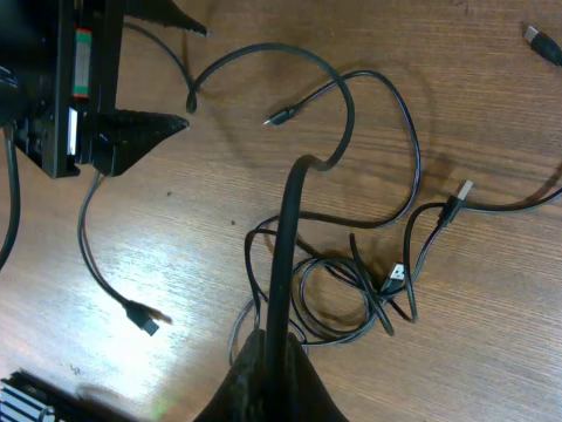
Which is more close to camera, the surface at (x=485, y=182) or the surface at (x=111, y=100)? The surface at (x=111, y=100)
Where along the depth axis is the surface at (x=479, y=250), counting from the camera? 25.9 centimetres
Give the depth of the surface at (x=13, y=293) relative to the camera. 46.8 centimetres
